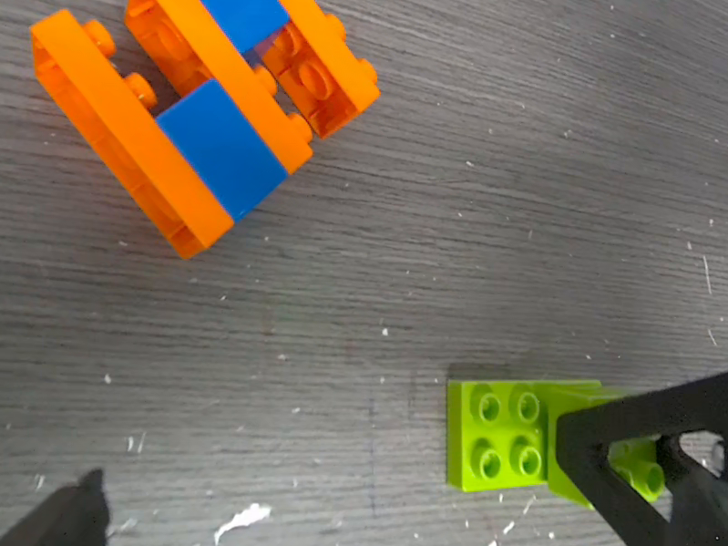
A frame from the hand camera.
Q: Tell me the distance from the camera to the spot at pixel (x=586, y=210). In millimetres, please.
A: About 256 millimetres.
Q: Guess how far the spot at pixel (x=670, y=189) is from the lens. In millimetres, please.
A: About 282 millimetres.
Q: how far away is the spot at pixel (x=320, y=73) from the camera in this shot
In millimetres, please.
A: About 179 millimetres.
